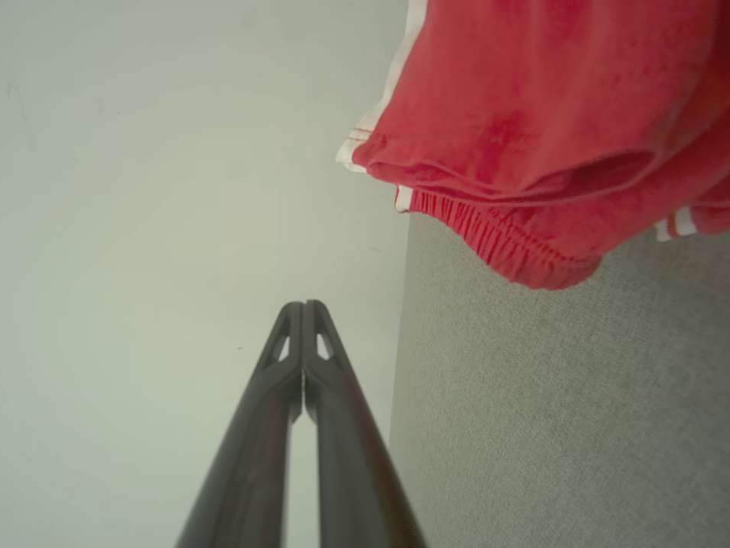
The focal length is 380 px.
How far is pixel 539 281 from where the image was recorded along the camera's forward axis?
5.14 inches

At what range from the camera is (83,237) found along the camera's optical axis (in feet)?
1.787

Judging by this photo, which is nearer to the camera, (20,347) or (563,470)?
(563,470)

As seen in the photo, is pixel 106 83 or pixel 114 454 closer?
pixel 106 83

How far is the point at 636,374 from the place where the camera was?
0.517 ft

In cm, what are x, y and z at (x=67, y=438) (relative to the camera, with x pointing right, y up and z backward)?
(-55.5, -30.5, -60.0)

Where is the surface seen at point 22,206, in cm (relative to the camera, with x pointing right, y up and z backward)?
(-53.3, 10.9, -51.7)

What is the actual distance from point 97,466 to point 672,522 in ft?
2.771

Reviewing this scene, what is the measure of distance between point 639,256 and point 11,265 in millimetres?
795

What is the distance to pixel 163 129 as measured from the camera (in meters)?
0.512

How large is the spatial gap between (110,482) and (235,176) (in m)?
0.645

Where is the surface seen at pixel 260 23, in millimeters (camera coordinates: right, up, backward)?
(-136, 326, -488)

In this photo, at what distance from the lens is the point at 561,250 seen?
4.68 inches

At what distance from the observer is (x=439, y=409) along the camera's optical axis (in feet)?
1.145

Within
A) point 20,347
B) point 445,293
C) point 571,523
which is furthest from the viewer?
point 20,347

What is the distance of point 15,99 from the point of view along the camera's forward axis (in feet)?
1.549

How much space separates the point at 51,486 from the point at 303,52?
903 millimetres

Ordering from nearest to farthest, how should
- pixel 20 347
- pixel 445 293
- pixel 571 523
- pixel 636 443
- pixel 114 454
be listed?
pixel 636 443
pixel 571 523
pixel 445 293
pixel 20 347
pixel 114 454

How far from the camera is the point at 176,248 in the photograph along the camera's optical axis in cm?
57.0

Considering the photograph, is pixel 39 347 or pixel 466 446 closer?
pixel 466 446

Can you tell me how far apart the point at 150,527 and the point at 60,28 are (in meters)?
0.888

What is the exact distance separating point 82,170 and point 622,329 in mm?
659

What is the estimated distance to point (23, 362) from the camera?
0.565 m
